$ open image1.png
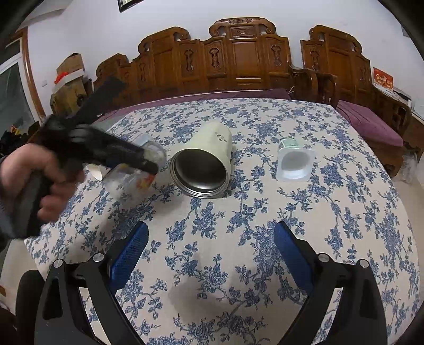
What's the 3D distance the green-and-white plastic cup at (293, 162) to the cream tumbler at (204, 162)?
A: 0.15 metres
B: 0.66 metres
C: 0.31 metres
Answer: A
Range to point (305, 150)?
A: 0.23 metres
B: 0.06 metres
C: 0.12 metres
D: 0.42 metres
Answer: A
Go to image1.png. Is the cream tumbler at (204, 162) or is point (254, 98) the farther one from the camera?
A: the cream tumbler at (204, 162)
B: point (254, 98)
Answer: B
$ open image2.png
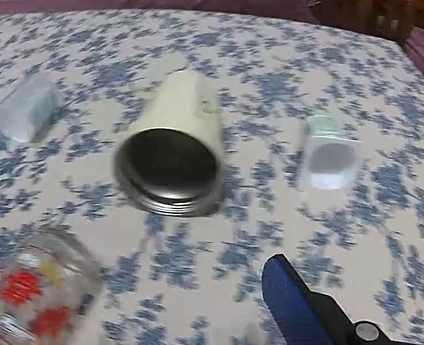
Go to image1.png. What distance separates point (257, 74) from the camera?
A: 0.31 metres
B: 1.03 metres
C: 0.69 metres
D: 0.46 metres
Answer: B
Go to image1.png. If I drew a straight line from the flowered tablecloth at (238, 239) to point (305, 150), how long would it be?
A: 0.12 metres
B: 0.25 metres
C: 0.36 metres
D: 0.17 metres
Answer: D
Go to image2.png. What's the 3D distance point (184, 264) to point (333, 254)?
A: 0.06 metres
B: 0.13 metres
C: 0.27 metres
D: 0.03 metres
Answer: B
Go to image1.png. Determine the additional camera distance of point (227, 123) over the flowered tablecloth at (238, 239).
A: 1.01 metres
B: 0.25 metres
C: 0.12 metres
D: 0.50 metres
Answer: B
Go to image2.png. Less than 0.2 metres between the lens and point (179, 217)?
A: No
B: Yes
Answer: A
